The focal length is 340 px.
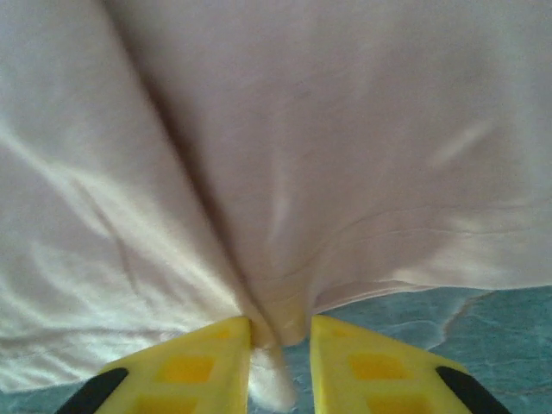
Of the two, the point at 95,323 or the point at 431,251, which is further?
the point at 95,323

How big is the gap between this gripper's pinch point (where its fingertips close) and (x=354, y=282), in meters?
0.03

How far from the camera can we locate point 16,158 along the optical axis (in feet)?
0.34

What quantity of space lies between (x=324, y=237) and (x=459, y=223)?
0.124 ft

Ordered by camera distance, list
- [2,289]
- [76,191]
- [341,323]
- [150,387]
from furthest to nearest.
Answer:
1. [2,289]
2. [76,191]
3. [341,323]
4. [150,387]

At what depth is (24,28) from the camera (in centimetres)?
8.6

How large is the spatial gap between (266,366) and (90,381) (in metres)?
0.07

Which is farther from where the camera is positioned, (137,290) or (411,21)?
(137,290)

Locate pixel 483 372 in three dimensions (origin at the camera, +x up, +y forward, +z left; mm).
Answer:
(-56, 112, -69)

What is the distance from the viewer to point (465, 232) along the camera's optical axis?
0.10 m

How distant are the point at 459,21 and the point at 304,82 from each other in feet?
0.12

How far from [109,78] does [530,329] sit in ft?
0.47

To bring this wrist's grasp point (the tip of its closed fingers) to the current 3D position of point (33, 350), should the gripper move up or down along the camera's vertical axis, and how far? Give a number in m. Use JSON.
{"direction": "down", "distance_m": 0.025}

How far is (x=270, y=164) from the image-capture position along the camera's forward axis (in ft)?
0.31

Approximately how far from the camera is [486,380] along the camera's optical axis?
113mm

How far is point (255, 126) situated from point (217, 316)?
6.5cm

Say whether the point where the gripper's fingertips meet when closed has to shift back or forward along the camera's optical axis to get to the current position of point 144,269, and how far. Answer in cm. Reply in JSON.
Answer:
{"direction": "forward", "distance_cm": 1.9}

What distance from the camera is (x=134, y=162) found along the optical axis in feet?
0.31

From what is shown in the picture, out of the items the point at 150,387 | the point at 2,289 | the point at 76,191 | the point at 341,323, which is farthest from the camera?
the point at 2,289

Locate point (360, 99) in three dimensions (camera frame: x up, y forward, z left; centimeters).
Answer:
(2.7, 8.5, -2.1)

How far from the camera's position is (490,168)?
0.09 metres

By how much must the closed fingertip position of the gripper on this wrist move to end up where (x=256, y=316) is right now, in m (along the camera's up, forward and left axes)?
(-0.002, 0.017, 0.008)

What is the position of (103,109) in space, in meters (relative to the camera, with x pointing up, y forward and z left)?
(0.026, 0.091, 0.048)

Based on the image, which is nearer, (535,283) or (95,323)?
(535,283)

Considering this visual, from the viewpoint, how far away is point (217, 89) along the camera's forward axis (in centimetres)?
8.9

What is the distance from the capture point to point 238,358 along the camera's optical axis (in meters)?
0.07

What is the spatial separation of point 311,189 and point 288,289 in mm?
33
